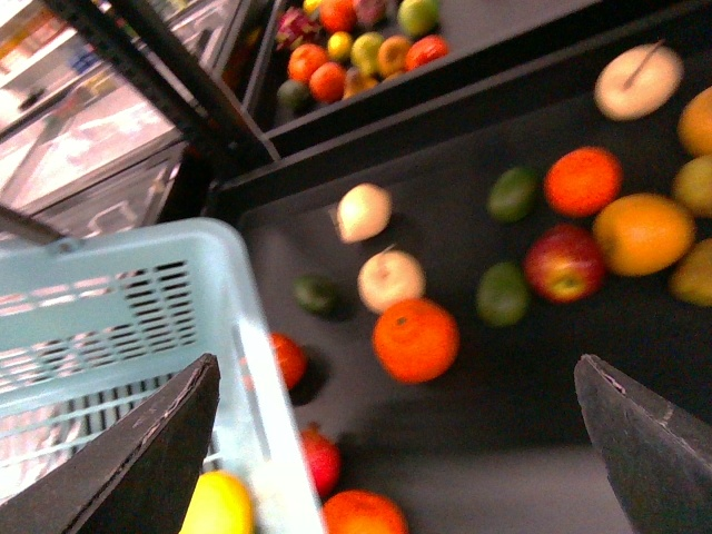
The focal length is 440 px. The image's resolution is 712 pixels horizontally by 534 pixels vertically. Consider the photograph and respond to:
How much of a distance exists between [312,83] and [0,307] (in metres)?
0.857

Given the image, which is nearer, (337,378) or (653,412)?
(653,412)

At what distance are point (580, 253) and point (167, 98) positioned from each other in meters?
0.673

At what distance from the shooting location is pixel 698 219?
0.482m

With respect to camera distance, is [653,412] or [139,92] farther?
[139,92]

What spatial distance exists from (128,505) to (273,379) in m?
0.222

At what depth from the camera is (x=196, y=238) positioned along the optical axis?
339 mm

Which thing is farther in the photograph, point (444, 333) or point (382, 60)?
point (382, 60)

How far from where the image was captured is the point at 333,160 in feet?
2.579

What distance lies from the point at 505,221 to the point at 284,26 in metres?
0.984

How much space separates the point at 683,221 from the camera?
448mm

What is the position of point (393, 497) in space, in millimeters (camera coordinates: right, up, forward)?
(41, -249, 486)

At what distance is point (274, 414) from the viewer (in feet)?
0.905

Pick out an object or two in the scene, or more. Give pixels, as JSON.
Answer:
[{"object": "bright yellow oval lemon", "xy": [224, 504]}]

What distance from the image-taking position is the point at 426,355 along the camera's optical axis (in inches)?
19.28

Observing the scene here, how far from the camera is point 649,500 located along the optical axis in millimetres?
78

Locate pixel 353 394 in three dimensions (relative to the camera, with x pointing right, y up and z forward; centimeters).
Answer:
(-0.4, -15.9, 57.6)

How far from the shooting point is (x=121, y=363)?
429 mm
